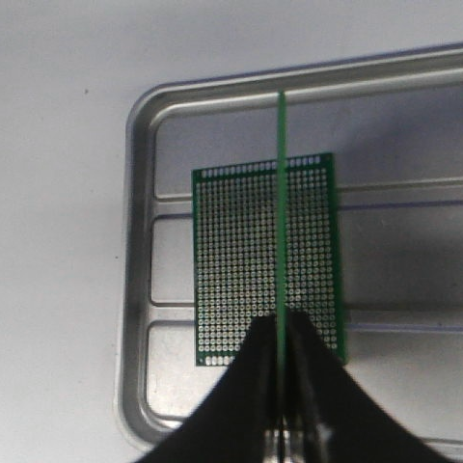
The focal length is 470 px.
What 3D move, in the hand's own frame, puts the fingertips on the green perforated circuit board located at <309, 231> (centimeters)? A rough figure will do.
Right by 1 centimeter, then up by 0 centimeters, then forward by 7 centimeters.
Determine if the grey ribbed tray located at <135, 290> is positioned left of the end effector.
A) Yes
B) No
A) Yes
Along the approach vector, what's the offset from the TCP to the grey ribbed tray located at <135, 290>?
A) 8 centimeters
B) 18 centimeters
A) 8 centimeters
